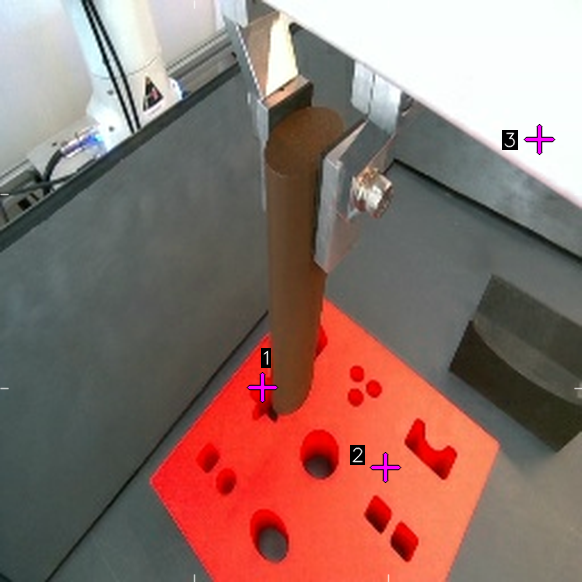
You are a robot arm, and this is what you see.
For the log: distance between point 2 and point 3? 0.288 metres
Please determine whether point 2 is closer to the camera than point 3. nope
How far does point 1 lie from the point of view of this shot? 0.361 metres
